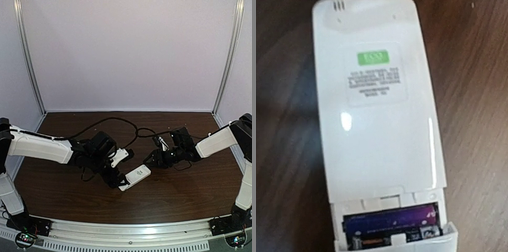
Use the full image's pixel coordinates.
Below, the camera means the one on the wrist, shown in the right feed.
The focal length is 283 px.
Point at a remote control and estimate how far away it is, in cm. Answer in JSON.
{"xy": [378, 132], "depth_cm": 12.6}
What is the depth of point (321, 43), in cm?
13.0
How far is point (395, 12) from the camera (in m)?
0.136
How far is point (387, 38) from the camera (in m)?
0.133
